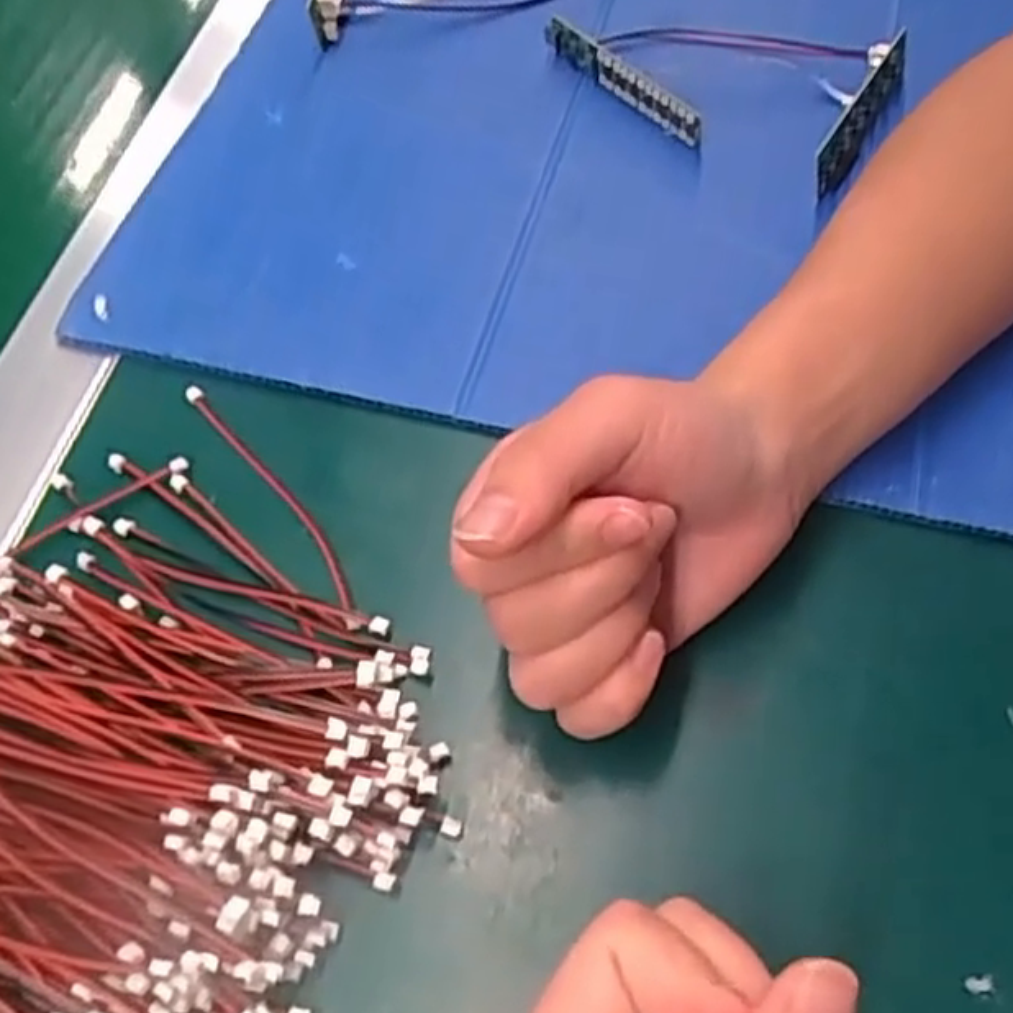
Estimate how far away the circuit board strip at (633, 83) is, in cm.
42.2
